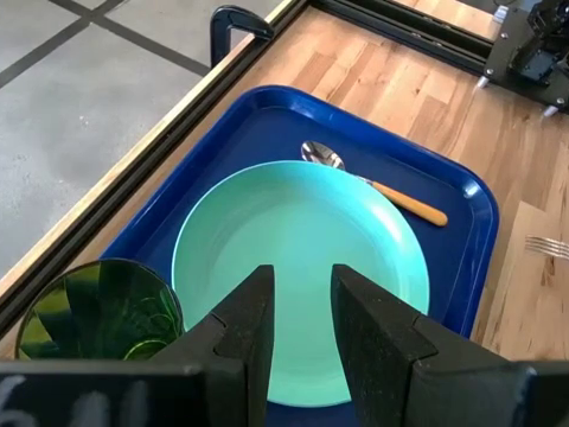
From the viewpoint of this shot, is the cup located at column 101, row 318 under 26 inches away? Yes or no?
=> yes
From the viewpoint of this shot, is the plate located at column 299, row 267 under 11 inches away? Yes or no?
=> no
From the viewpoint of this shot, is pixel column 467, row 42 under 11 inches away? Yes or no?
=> no
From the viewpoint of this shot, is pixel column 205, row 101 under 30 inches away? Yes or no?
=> yes
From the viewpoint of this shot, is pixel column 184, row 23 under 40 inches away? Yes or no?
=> no
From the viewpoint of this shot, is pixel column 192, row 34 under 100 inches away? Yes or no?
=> yes
